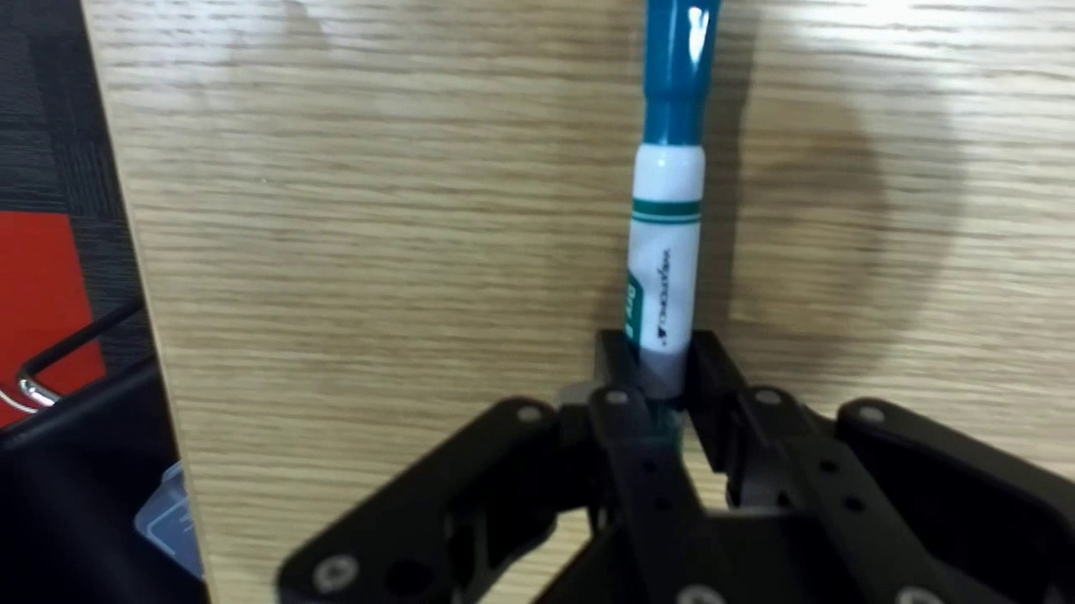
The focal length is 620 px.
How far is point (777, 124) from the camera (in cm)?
16.3
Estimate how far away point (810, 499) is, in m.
0.090
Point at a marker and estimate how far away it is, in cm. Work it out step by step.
Location: (669, 244)
Edges: (633, 196), (699, 201)
Size in pixels = √((699 − 633)² + (201 − 196)²) = 66 px
Physical size ≈ 1.6 cm
Distance = focal length × physical size / size in pixels = 620 × 1.6 / 66 = 15.0 cm
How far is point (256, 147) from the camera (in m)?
0.180
